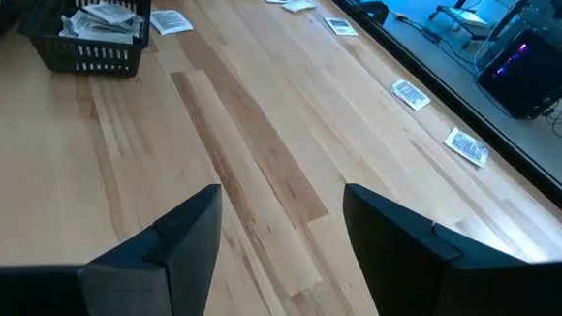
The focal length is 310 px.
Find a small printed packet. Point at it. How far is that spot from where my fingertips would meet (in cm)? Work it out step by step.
Where the fingertips would meet: pixel (289, 195), depth: about 10.9 cm
Small printed packet: pixel (412, 96), depth: about 49.0 cm
Ahead = object depth - fingertip depth = 49.0 - 10.9 = 38.1 cm
Right of the fingertips: about 22.9 cm
Down from the fingertips: about -8.9 cm
Distance = sqrt(ahead^2 + right^2 + down^2) = sqrt(38.1^2 + 22.9^2 + (-8.9)^2) = 45.3 cm
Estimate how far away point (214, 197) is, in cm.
9.3
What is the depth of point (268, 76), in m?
0.43
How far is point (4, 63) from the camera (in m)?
0.32
